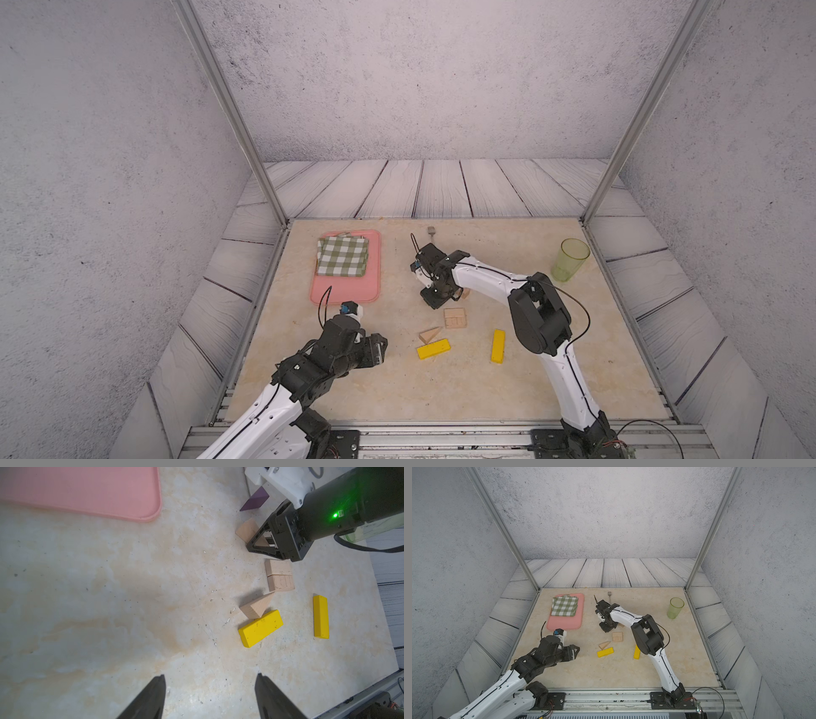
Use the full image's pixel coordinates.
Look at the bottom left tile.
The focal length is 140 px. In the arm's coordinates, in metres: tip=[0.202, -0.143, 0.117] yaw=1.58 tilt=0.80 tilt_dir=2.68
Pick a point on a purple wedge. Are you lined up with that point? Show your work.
Purple wedge: at (255, 501)
Spot straight below the gripper: (171, 655)
Offset right in the image ≈ 0.149 m
Offset up in the image ≈ 0.267 m
Image right, in the arm's axes = (cos(yaw), sin(yaw)) = (cos(1.58), sin(1.58)) = (-0.009, 1.000)
Image up, in the arm's axes = (-sin(yaw), cos(yaw)) = (-1.000, -0.009)
Move = offset right * image right + offset up * image up = 0.149 * (-0.009, 1.000) + 0.267 * (-1.000, -0.009) = (-0.268, 0.147) m
New position = tip + move = (0.202, -0.143) + (-0.268, 0.147) = (-0.066, 0.004) m
Length of the move = sqrt((-0.268)^2 + 0.147^2) = 0.306 m
Lined up (within 0.02 m)? 0.306 >= 0.02, so no
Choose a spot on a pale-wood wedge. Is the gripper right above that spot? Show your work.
Pale-wood wedge: at (248, 530)
Spot straight below the gripper: (171, 655)
Offset right in the image ≈ 0.122 m
Offset up in the image ≈ 0.195 m
Image right, in the arm's axes = (cos(yaw), sin(yaw)) = (cos(1.58), sin(1.58)) = (-0.009, 1.000)
Image up, in the arm's axes = (-sin(yaw), cos(yaw)) = (-1.000, -0.009)
Move = offset right * image right + offset up * image up = 0.122 * (-0.009, 1.000) + 0.195 * (-1.000, -0.009) = (-0.196, 0.120) m
New position = tip + move = (0.202, -0.143) + (-0.196, 0.120) = (0.006, -0.023) m
Length of the move = sqrt((-0.196)^2 + 0.120^2) = 0.230 m
Lined up (within 0.02 m)? 0.230 >= 0.02, so no
